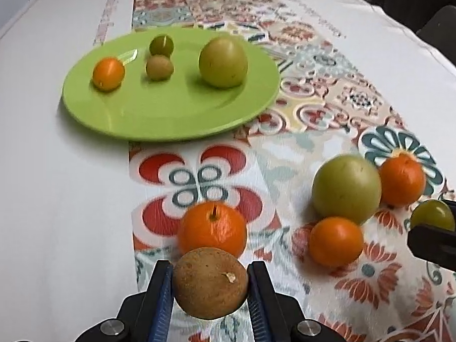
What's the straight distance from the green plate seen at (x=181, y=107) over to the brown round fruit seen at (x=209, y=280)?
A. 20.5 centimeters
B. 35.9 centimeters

A

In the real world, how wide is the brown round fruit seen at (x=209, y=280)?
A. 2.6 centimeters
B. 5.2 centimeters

A

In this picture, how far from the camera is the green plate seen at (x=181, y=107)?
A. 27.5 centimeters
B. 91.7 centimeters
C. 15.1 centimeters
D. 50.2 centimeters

A

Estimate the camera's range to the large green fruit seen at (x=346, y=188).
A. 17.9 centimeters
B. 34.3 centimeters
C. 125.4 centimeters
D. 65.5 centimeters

A

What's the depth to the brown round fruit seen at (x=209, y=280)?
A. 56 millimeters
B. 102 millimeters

B

